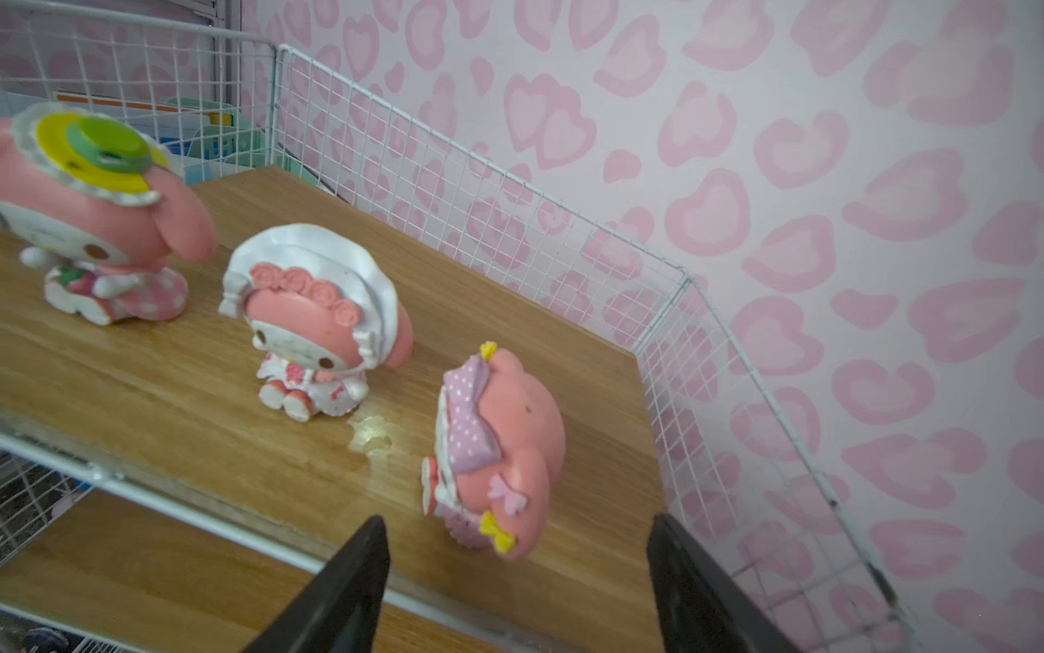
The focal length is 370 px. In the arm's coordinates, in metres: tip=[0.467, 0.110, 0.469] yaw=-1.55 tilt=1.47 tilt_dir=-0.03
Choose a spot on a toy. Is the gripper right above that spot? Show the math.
Toy: at (310, 291)
Where the gripper would land: (467, 599)
Error right in the image ≈ -0.074 m
Error up in the image ≈ 0.039 m
Image right, in the arm's axes = (cos(yaw), sin(yaw)) = (cos(-1.55), sin(-1.55)) = (0.021, -1.000)
Image up, in the arm's axes = (-sin(yaw), cos(yaw)) = (1.000, 0.021)
Move = error right × image right + error up × image up = -0.074 × (0.021, -1.000) + 0.039 × (1.000, 0.021) = (0.037, 0.075) m
Goal = tip + move = (0.467, 0.110) + (0.037, 0.075) = (0.504, 0.185) m
Length of the move = √(0.037² + 0.075²) = 0.084 m
Lined up (within 0.02 m)? 0.084 ≥ 0.02, so no
